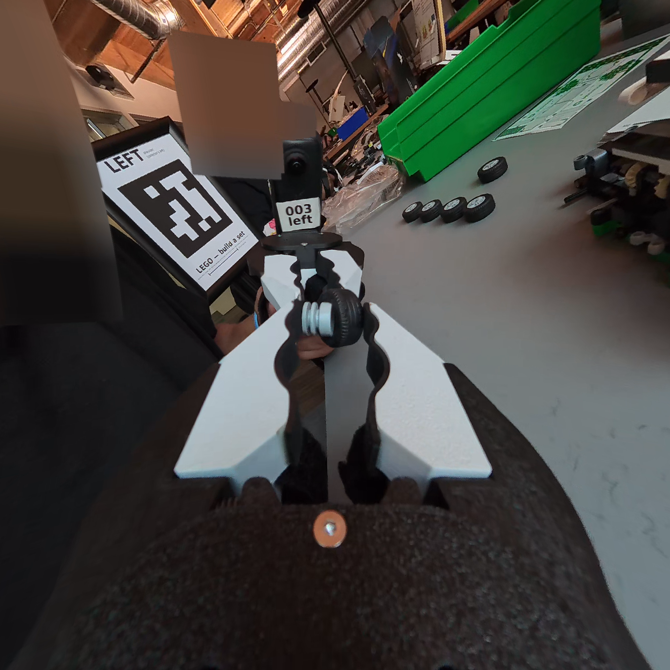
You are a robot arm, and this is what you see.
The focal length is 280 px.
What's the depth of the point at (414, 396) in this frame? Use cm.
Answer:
about 8.1 cm
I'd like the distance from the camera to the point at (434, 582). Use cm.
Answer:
about 4.3 cm
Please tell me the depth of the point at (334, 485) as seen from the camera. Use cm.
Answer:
about 18.9 cm
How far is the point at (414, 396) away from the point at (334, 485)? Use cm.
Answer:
about 13.8 cm
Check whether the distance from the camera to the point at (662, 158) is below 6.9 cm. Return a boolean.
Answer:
false
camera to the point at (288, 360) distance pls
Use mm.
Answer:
about 104 mm
